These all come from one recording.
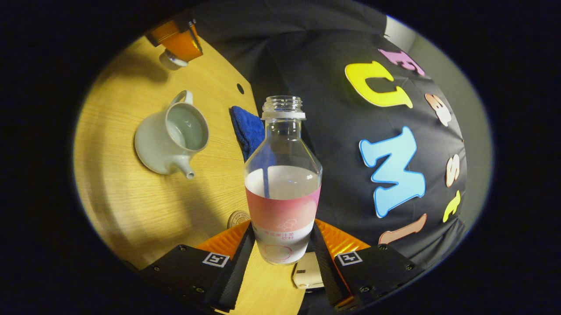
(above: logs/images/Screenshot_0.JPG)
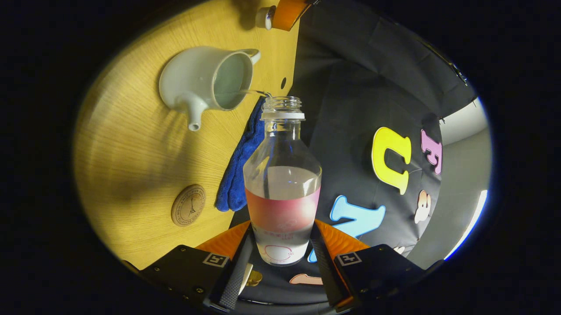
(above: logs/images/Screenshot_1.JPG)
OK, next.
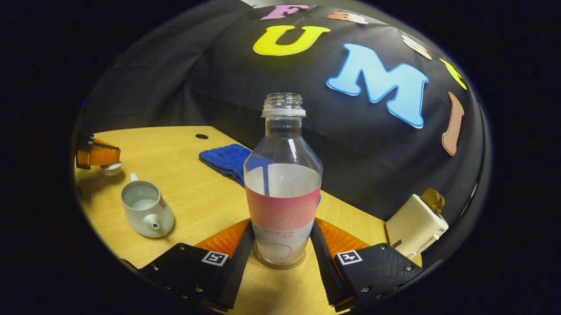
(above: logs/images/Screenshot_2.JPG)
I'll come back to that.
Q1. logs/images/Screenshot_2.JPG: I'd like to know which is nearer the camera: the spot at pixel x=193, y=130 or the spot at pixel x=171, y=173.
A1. From the camera's viewpoint, the closer of the spot at pixel x=193, y=130 and the spot at pixel x=171, y=173 is the spot at pixel x=171, y=173.

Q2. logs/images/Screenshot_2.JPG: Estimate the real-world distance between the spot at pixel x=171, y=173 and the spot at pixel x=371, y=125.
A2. The spot at pixel x=171, y=173 and the spot at pixel x=371, y=125 are 22.5 inches apart.

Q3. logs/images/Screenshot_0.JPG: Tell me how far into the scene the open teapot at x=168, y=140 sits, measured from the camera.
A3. The distance from the camera to the open teapot at x=168, y=140 is 3.4 inches.

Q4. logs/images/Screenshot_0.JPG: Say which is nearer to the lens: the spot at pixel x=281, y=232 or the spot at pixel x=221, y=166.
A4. Of the spot at pixel x=281, y=232 and the spot at pixel x=221, y=166, the shallower in depth is the spot at pixel x=281, y=232.

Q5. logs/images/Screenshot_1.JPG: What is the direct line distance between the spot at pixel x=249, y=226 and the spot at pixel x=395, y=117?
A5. The direct distance between the spot at pixel x=249, y=226 and the spot at pixel x=395, y=117 works out to 33.1 inches.

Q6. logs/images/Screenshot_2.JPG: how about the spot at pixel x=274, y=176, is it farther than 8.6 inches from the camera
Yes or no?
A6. No.

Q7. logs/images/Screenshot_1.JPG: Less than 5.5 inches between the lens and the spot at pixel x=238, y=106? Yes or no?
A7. No.

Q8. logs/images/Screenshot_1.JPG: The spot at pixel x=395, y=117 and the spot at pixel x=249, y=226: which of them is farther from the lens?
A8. Out of the spot at pixel x=395, y=117 and the spot at pixel x=249, y=226, the one further from the camera is the spot at pixel x=395, y=117.

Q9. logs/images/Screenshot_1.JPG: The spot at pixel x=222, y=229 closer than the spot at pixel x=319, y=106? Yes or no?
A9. Yes.

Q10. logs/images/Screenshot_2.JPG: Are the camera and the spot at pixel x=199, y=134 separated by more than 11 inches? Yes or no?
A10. Yes.

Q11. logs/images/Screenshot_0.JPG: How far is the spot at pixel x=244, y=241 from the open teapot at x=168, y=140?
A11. Straight-line distance, the spot at pixel x=244, y=241 to the open teapot at x=168, y=140: 4.6 inches.

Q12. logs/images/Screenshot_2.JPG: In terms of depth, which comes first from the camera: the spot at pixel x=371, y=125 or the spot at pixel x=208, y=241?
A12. Depth-wise, of the spot at pixel x=371, y=125 and the spot at pixel x=208, y=241, the nearer is the spot at pixel x=208, y=241.

